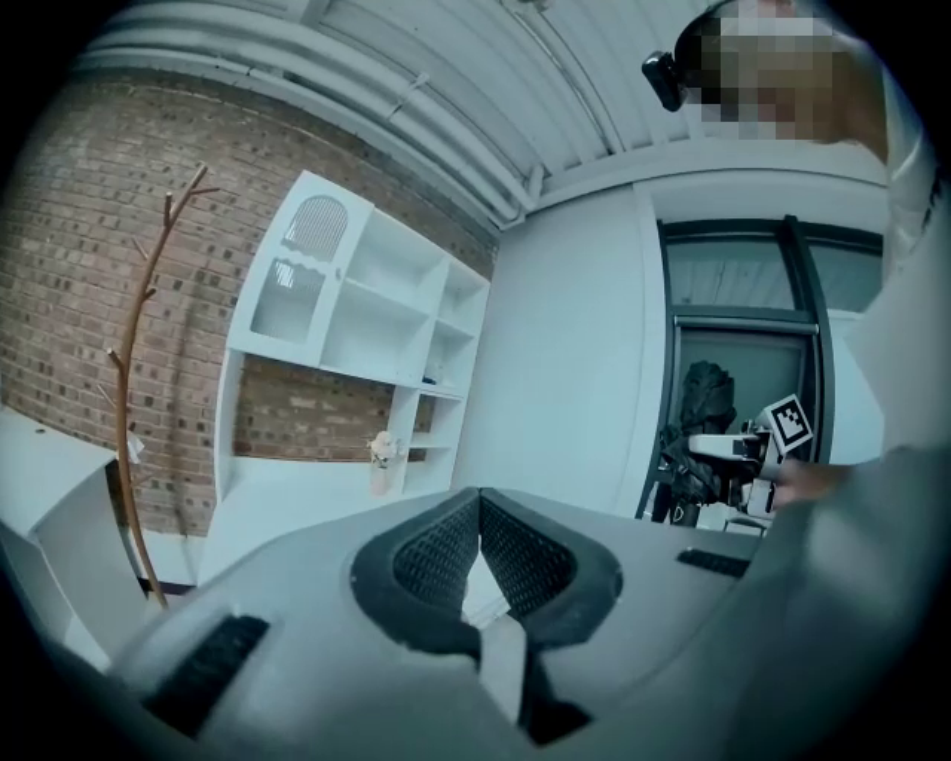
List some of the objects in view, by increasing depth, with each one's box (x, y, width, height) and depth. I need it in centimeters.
1. white cabinet: [215, 172, 274, 333], 64.8 cm
2. white flower vase: [370, 464, 21, 32], 87.7 cm

